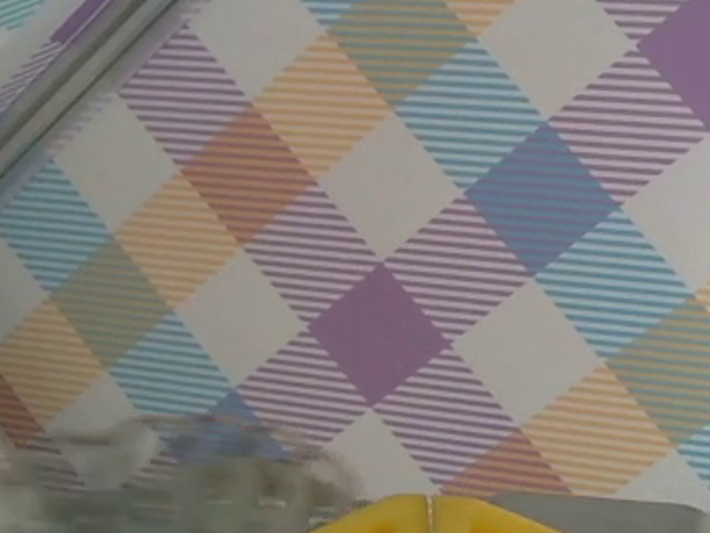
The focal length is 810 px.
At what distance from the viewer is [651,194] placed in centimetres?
60.7

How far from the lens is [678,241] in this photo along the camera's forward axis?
0.605 meters

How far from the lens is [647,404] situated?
2.059 feet

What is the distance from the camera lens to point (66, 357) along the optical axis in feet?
2.520

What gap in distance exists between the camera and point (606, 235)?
0.620 meters

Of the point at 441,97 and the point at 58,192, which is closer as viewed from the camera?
the point at 441,97

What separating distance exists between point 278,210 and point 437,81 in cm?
17.3

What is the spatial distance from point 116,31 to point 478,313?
0.382m

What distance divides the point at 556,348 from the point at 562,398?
4.1 cm

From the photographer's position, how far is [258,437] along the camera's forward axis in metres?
0.725

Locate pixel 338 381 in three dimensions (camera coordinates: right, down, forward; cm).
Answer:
(-1.2, 9.8, 69.8)

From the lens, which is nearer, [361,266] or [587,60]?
[587,60]

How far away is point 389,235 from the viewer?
0.671 meters

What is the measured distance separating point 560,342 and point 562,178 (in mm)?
132

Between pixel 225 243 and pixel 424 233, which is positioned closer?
pixel 424 233

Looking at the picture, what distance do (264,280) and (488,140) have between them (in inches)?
8.90

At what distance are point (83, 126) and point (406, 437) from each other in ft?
1.293

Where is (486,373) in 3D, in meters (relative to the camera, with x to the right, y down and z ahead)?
(0.109, 0.088, 0.662)

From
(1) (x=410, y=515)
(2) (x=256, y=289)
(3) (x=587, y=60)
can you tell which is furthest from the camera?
(2) (x=256, y=289)

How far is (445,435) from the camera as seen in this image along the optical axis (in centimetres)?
67.8

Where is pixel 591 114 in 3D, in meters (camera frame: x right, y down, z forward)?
(0.185, -0.119, 0.612)

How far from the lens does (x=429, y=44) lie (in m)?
0.642

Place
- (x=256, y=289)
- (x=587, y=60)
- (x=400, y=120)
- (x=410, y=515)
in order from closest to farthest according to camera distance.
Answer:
(x=410, y=515) < (x=587, y=60) < (x=400, y=120) < (x=256, y=289)
